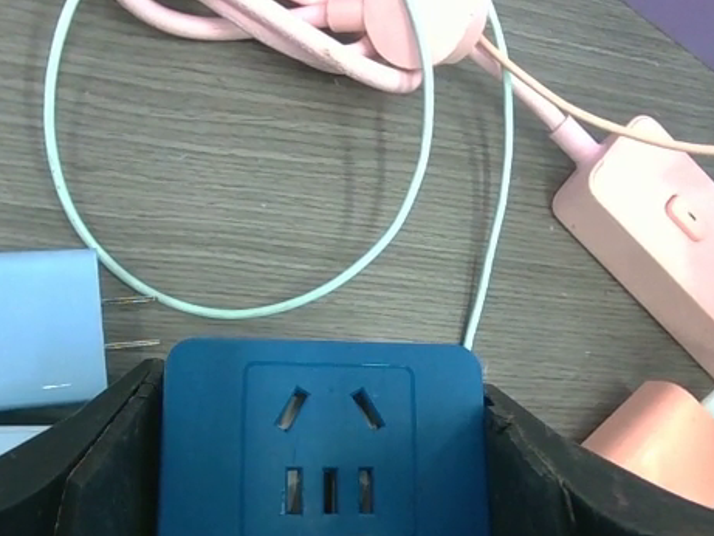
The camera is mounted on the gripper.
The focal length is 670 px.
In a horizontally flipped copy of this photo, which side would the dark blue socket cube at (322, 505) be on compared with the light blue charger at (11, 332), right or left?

left

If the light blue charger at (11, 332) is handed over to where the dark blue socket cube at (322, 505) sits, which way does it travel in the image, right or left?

right

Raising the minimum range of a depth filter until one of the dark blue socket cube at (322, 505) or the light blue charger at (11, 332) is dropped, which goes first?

the dark blue socket cube

